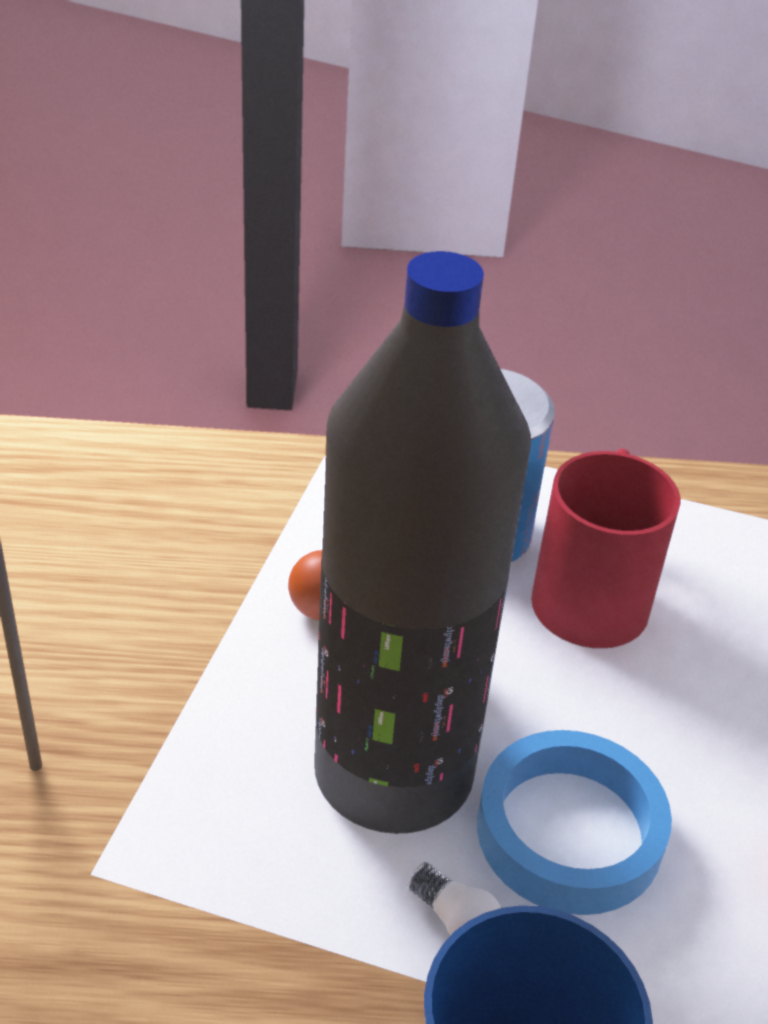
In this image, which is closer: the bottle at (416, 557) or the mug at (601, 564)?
the bottle
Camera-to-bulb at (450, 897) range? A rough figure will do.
63 centimeters
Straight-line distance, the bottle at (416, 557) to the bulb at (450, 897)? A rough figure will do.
18 centimeters
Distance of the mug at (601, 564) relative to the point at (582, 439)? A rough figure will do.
157 centimeters
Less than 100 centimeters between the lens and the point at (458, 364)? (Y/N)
Y
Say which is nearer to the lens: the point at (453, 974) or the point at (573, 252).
the point at (453, 974)
